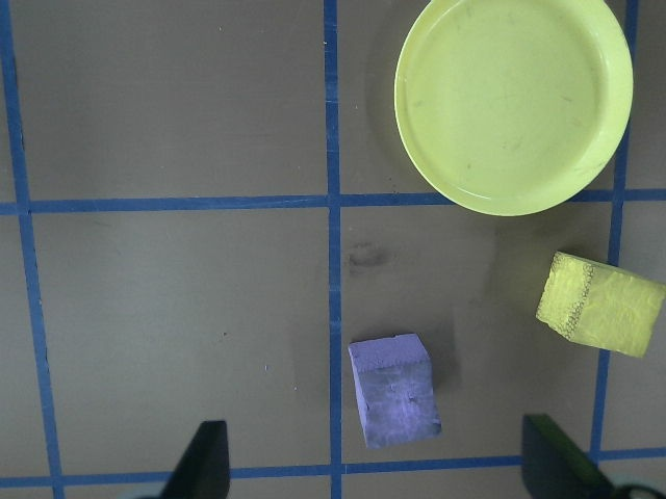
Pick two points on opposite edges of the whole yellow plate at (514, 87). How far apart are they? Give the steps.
Real size ≈ 18.0 cm
Edge pixels: (395, 107), (630, 107)
Apparent size = 630 - 395 = 235 px
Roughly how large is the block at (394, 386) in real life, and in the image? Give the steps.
Real size ≈ 8.0 cm
Edge pixels: (386, 338), (404, 442)
Apparent size = sqrt((404 - 386)^2 + (442 - 338)^2) = 106 px
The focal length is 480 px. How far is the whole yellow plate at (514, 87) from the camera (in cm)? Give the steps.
Depth = focal length * real size / apparent size = 480 * 18.0 / 235 = 36.8 cm
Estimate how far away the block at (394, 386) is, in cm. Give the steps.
Depth = focal length * real size / apparent size = 480 * 8.0 / 106 = 36.2 cm
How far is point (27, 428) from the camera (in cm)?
40.5
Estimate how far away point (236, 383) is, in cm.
40.8
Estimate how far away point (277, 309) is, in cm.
39.8
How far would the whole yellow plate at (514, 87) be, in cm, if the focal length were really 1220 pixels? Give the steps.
Depth = focal length * real size / apparent size = 1220 * 18.0 / 235 = 93.4 cm
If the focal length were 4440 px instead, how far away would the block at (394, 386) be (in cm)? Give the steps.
Depth = focal length * real size / apparent size = 4440 * 8.0 / 106 = 335.1 cm
